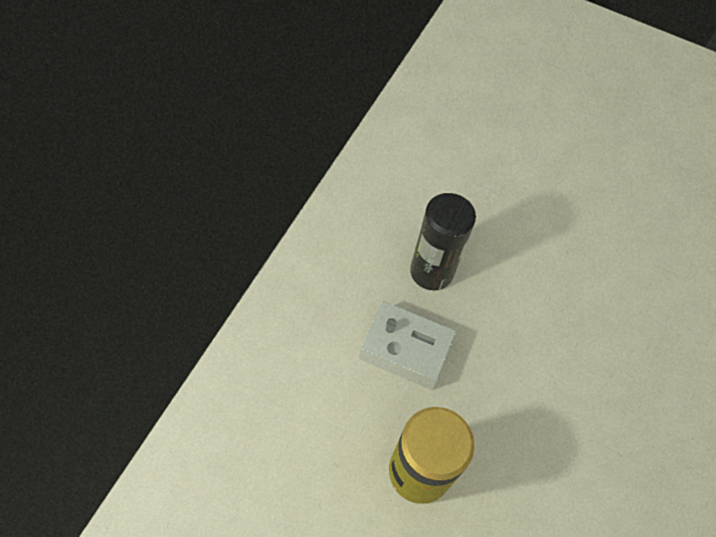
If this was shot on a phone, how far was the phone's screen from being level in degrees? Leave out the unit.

28

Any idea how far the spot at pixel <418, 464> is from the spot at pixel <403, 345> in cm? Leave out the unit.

17.5

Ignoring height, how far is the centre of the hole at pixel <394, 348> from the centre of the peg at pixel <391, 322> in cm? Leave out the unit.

2.3

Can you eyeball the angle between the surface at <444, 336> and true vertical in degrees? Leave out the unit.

90

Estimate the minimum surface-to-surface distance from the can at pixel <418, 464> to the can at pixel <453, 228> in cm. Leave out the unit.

17.7

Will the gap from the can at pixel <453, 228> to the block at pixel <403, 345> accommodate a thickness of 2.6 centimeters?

Yes.

